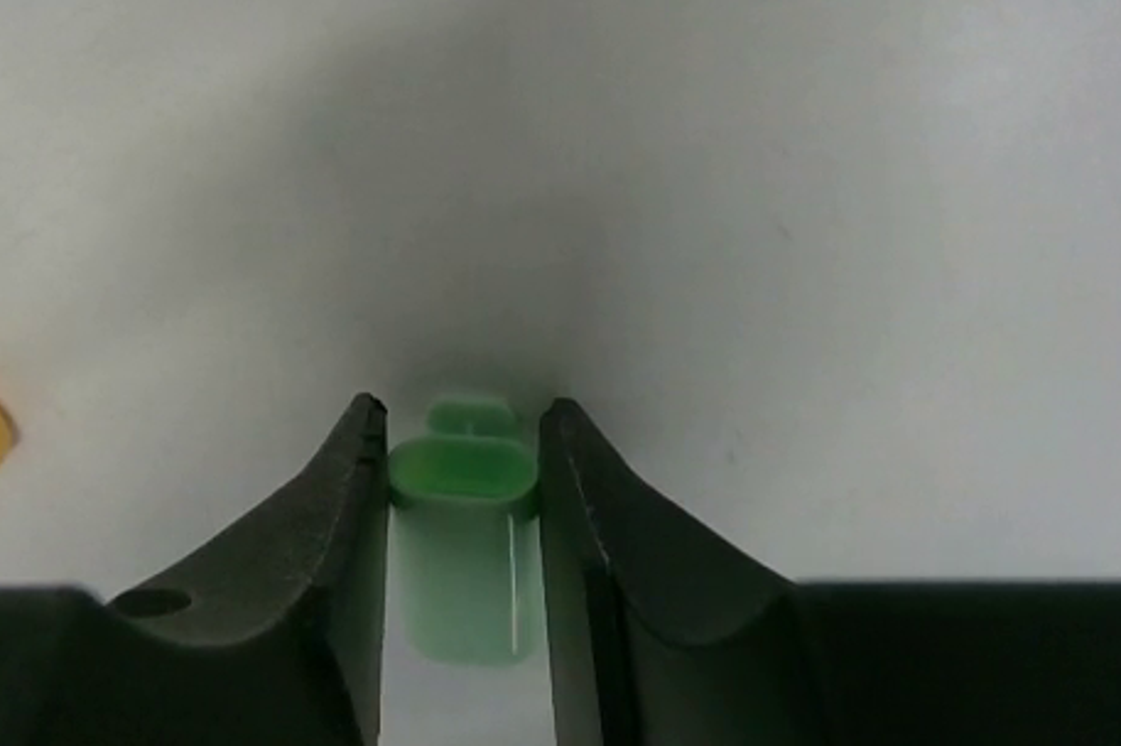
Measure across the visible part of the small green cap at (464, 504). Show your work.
Real size ≈ 4.4 cm
Edges: (460, 395), (470, 663)
Apparent size = √((470 − 460)² + (663 − 395)²) = 268 px
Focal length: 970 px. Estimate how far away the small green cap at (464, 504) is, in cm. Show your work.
Depth = focal length × real size ÷ apparent size = 970 × 4.4 ÷ 268 = 15.9 cm
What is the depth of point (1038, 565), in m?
0.147
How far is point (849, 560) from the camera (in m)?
0.154
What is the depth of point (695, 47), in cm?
11.7
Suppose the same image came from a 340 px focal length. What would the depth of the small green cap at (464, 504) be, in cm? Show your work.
Depth = focal length × real size ÷ apparent size = 340 × 4.4 ÷ 268 = 5.6 cm
